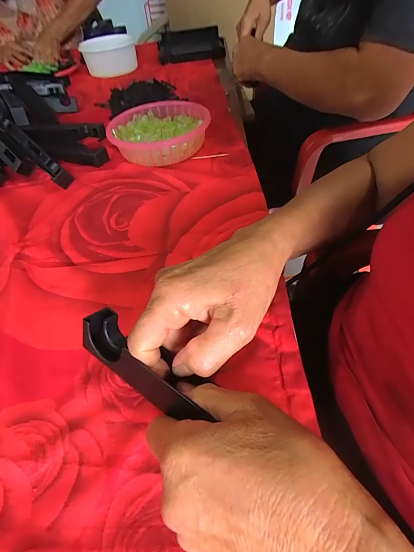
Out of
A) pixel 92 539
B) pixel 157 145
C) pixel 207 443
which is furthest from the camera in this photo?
pixel 157 145

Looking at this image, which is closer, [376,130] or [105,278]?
[105,278]

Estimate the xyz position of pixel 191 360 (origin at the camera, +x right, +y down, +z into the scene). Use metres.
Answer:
(-0.010, 0.053, 0.191)

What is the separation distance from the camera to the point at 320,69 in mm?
468

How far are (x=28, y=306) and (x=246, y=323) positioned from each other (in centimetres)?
24.5

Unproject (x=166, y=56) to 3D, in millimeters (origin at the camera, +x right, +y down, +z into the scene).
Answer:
(-127, -678, 938)

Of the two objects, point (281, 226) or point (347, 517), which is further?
point (281, 226)

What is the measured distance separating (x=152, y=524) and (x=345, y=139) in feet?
2.006

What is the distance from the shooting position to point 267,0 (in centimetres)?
67.3

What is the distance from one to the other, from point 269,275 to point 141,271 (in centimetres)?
17.7

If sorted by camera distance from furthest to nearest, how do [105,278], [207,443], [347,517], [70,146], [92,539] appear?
1. [70,146]
2. [105,278]
3. [92,539]
4. [207,443]
5. [347,517]

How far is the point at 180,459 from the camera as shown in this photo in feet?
0.489

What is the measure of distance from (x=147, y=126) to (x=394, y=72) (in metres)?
0.366

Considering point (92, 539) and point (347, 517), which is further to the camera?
point (92, 539)

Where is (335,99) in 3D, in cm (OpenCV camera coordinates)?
(19.2, -26.2, 45.1)

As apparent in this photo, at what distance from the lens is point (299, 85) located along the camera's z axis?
49.2 cm

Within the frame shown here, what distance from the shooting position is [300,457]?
139 millimetres

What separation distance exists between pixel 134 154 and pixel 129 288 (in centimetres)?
24.9

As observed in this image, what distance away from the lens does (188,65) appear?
0.862 meters

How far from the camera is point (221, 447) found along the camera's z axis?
14.9cm

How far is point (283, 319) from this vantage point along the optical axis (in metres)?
0.280

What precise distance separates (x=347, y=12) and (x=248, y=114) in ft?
0.726

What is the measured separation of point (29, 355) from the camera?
27.6cm
